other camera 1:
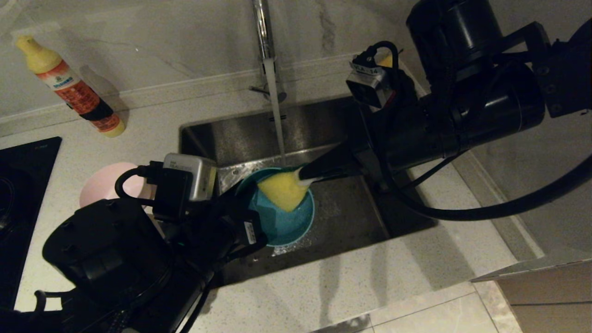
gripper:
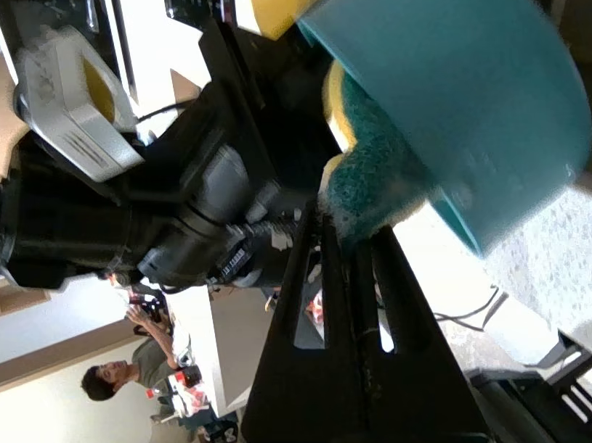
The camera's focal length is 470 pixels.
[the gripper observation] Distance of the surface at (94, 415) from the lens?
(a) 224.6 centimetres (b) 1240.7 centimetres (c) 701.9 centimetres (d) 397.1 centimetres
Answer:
(d) 397.1 centimetres
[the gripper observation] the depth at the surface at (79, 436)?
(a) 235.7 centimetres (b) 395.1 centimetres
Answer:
(b) 395.1 centimetres
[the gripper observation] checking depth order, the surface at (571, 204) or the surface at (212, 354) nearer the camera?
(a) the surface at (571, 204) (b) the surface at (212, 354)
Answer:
(a) the surface at (571, 204)
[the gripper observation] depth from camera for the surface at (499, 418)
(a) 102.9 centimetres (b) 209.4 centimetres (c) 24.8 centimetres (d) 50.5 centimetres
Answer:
(d) 50.5 centimetres
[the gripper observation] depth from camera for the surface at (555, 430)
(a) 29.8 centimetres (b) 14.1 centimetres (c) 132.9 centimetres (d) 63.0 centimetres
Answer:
(d) 63.0 centimetres
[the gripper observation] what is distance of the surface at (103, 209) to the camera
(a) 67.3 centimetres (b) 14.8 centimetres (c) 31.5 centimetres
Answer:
(c) 31.5 centimetres
